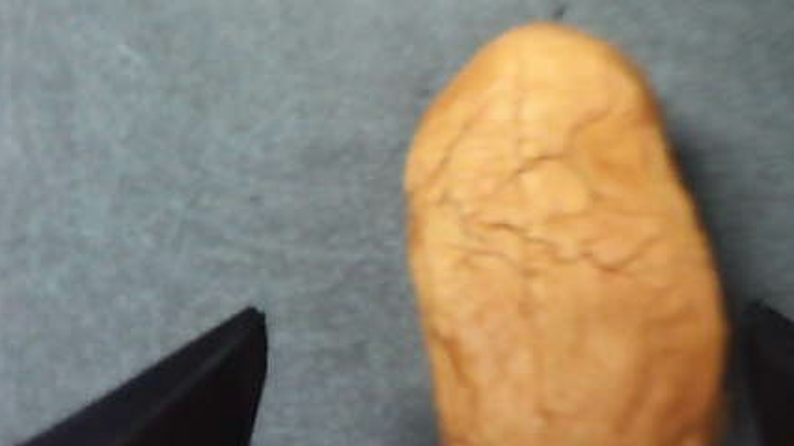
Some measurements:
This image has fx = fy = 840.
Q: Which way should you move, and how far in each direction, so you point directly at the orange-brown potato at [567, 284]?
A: Right: 0.9 cm; up: 0.5 cm
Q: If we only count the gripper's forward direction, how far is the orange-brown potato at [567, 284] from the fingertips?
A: 0.5 cm
